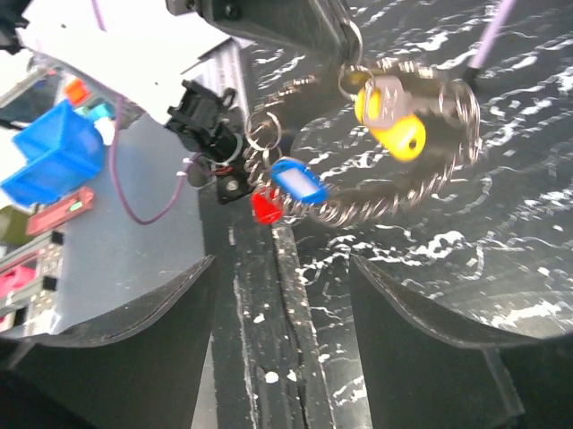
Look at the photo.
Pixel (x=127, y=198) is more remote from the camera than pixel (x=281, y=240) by 8.4 inches.
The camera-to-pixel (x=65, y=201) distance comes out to 31.5 inches.
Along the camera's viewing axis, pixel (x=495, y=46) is 18.5 inches out.
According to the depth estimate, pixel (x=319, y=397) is 15.9 inches from the camera.
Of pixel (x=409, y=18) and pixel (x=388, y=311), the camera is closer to pixel (x=388, y=311).
